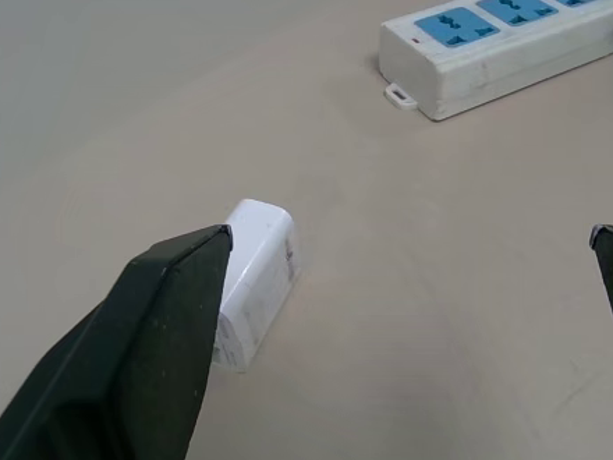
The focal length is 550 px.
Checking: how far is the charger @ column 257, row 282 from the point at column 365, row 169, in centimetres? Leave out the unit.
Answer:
9.4
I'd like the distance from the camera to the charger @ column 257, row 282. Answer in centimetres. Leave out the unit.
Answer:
17.9
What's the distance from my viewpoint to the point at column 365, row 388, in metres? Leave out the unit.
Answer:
0.182
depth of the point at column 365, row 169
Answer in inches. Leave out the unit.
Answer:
9.9
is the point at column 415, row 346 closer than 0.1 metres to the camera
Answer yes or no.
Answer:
no
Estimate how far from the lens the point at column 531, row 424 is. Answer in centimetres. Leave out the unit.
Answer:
16.7
